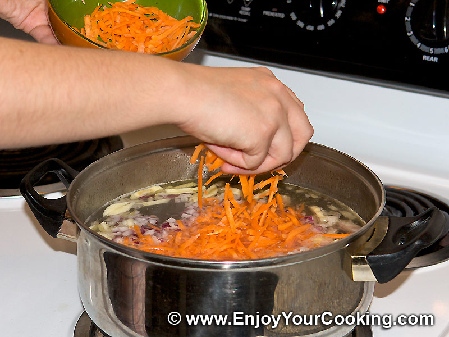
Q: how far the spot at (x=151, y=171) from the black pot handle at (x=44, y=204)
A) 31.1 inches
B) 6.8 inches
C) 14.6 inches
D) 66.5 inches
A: B
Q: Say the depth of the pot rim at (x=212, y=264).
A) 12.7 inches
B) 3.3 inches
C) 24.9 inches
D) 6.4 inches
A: C
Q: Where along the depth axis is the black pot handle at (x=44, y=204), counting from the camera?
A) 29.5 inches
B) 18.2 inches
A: A
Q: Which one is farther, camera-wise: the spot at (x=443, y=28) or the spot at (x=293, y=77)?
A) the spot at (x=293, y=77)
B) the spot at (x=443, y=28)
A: A
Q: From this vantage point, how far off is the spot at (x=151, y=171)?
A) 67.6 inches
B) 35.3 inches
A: B
